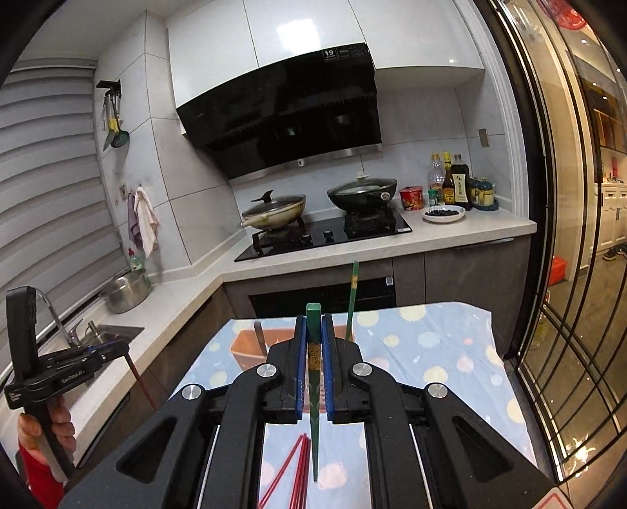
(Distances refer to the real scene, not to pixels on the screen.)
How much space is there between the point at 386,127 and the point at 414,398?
1.37 metres

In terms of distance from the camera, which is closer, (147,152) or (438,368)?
(438,368)

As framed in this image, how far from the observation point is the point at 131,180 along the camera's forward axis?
84.2 cm

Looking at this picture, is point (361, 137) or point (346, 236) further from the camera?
point (361, 137)

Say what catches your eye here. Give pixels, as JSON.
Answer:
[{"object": "holder", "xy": [247, 349]}, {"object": "green chopstick", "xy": [315, 443]}]

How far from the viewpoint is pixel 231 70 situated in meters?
0.76

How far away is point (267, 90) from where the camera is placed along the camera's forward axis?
2.656 feet

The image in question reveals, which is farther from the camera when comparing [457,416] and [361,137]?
[361,137]

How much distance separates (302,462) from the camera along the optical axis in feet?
0.88

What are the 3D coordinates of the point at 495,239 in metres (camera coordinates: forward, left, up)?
(0.712, -0.665, 0.089)

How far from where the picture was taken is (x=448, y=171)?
99.8cm

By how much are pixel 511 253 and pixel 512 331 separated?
459 mm

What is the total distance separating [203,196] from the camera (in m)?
1.10

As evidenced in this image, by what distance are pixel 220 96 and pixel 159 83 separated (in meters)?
0.35

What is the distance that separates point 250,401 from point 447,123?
4.919 ft

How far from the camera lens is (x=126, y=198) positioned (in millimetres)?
882

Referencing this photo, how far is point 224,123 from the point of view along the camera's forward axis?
91.4 centimetres

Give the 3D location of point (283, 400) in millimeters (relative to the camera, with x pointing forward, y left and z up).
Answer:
(67, 10, -43)
